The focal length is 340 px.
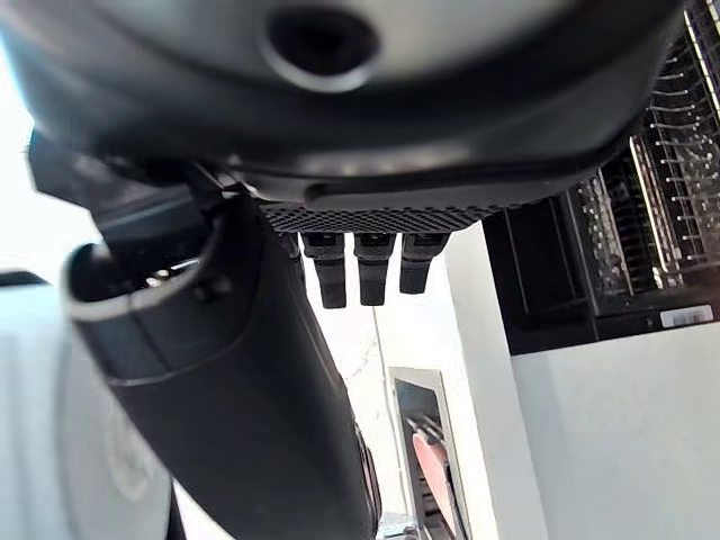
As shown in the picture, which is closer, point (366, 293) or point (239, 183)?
point (239, 183)

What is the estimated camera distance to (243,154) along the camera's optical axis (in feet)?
0.16

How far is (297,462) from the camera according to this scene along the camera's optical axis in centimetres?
6.5

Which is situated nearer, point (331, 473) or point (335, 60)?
point (335, 60)

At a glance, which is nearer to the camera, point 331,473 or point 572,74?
point 572,74

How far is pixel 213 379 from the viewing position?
2.05 inches

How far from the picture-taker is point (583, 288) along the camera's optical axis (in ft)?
1.12

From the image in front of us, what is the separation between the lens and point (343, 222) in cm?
9.2

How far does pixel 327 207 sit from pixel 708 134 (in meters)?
0.59

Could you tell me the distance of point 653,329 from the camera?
337 mm

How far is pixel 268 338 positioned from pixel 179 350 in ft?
0.04

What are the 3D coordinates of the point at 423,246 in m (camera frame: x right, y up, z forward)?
(0.030, 0.017, 0.157)

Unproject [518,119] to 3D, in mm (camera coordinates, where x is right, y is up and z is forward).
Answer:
(22, 23, 48)

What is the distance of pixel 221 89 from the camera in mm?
41

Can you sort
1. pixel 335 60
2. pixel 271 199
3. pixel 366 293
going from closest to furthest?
pixel 335 60 → pixel 271 199 → pixel 366 293

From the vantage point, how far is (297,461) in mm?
65

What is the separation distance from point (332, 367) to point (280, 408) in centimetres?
1.8

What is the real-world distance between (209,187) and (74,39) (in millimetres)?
21

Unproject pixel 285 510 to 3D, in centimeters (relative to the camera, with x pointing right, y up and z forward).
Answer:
(-1.5, -4.5, 6.8)

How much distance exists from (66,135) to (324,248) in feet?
0.36

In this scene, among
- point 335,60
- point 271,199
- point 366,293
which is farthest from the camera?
point 366,293

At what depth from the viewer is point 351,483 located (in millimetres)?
76
